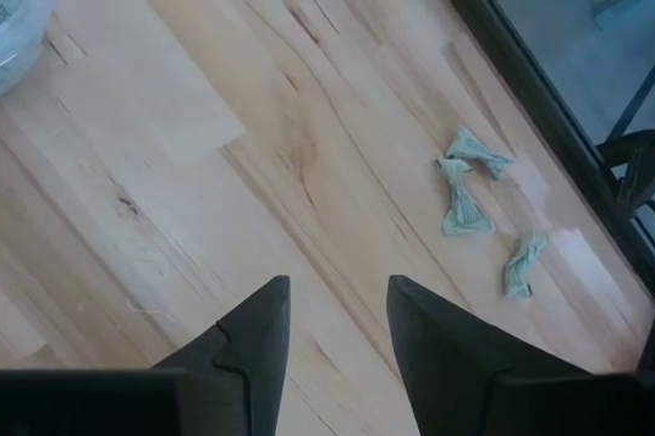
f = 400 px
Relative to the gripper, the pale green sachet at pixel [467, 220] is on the right.
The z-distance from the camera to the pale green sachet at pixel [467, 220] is 261 mm.
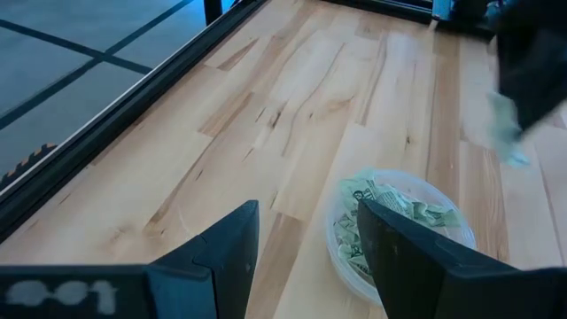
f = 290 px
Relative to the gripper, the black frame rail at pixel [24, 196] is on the left.
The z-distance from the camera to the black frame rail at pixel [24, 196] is 242 mm.
